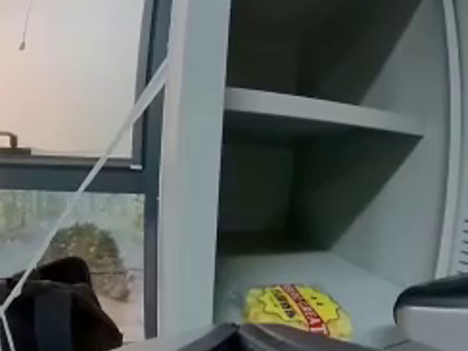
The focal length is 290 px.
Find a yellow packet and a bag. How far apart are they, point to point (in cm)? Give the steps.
Yellow packet: at (298, 307), depth ≈ 20.9 cm
Bag: at (56, 325), depth ≈ 53.4 cm
Offset across the image ≈ 47.5 cm
Depth offset = 53.4 − 20.9 = 32.5 cm
Distance = √(offset across the image² + depth offset²) = √(47.5² + 32.5²) = 57.6 cm
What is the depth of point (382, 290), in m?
0.328
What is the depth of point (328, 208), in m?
0.501
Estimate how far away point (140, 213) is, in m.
0.936
